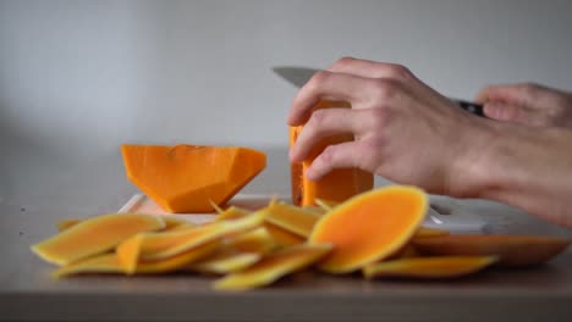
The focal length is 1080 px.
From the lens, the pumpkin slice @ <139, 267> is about 0.695 m away.
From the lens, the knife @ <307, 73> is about 1.094 m away.
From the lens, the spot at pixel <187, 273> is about 0.709 m away.
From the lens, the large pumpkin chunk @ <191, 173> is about 0.977 m away.
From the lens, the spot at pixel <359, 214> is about 0.723 m away.
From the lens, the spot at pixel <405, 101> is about 0.864 m away.
